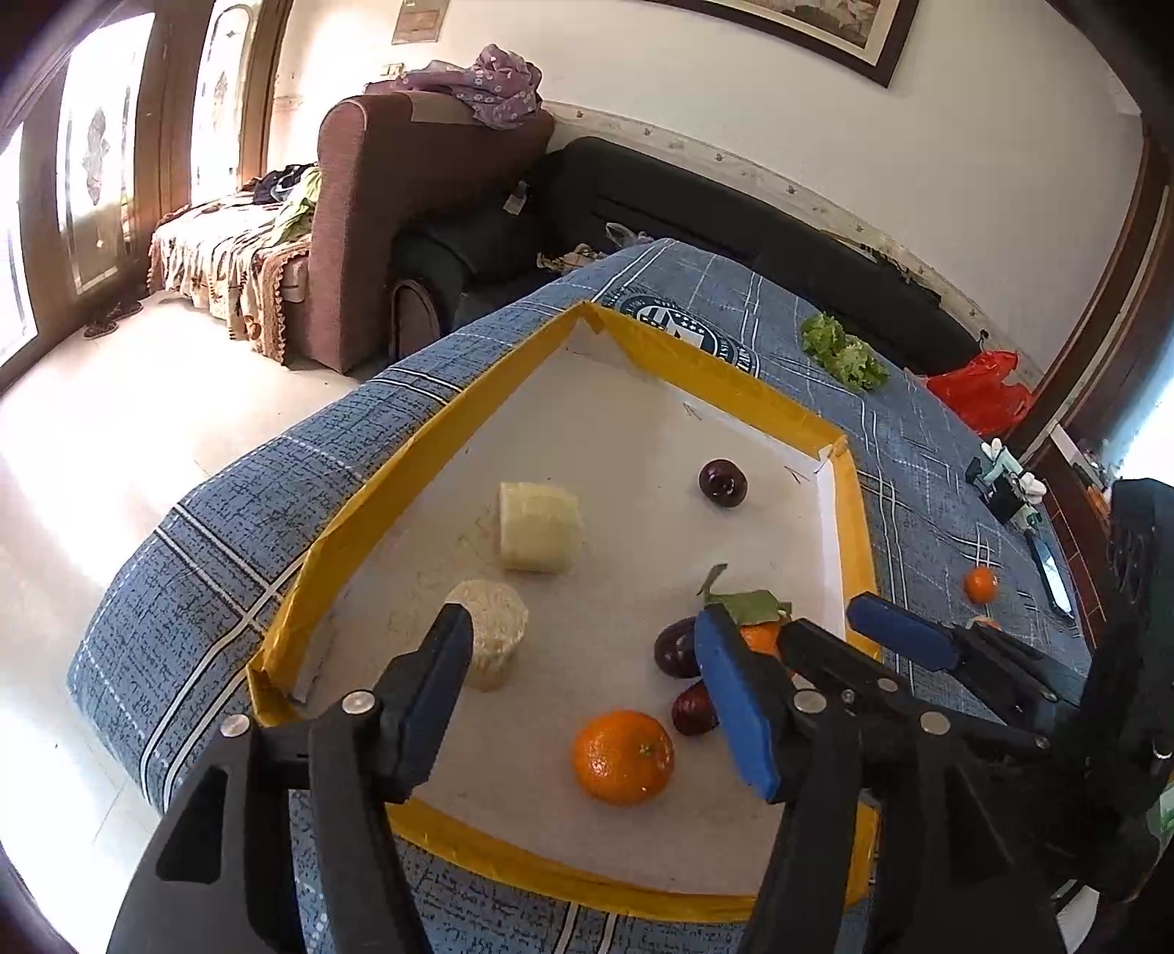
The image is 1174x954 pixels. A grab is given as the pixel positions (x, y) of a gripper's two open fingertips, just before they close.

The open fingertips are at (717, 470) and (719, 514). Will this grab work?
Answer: Yes

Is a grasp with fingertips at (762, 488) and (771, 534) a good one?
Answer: No

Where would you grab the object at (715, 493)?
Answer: [[666, 471], [765, 506]]

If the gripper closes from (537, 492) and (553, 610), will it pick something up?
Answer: Yes

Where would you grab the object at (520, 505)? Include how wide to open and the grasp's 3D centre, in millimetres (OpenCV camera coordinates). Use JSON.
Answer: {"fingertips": [[463, 489], [602, 602]], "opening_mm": 80, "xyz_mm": [-24, 21, 192]}

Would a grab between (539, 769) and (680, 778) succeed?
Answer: Yes

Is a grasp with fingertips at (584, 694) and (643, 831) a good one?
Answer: Yes

